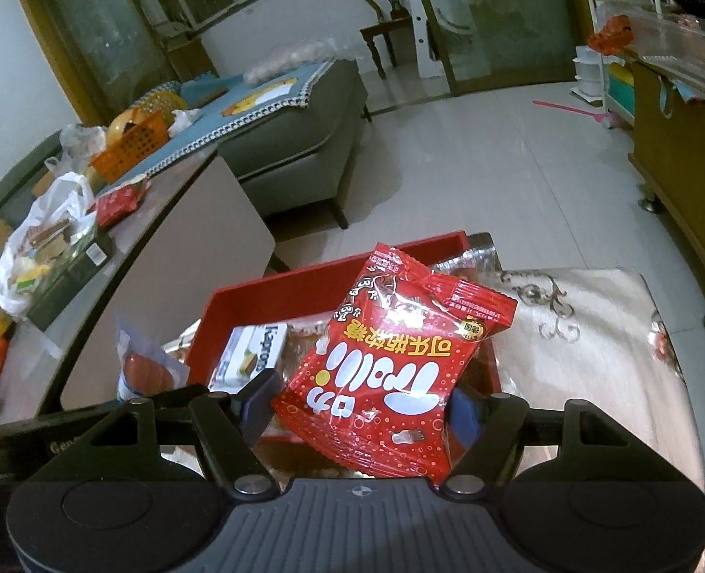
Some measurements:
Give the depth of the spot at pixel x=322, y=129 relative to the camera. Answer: 80.5 cm
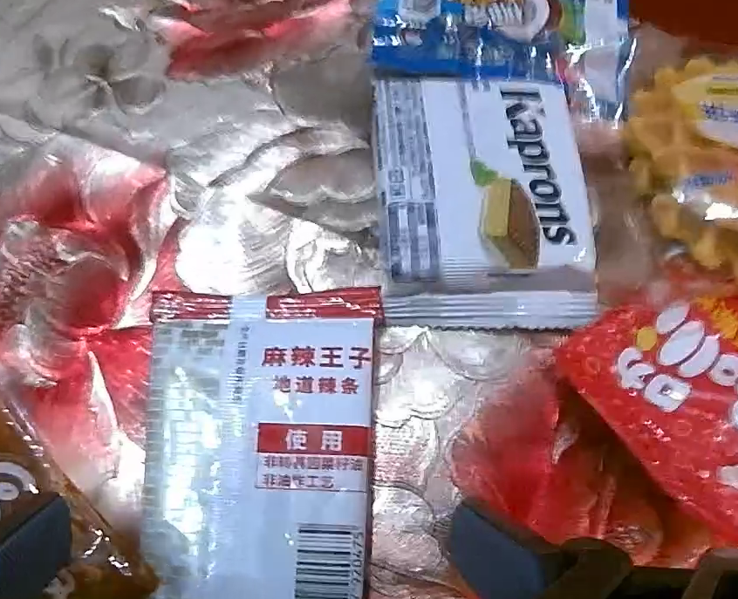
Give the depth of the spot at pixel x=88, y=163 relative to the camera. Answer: 19.6 cm
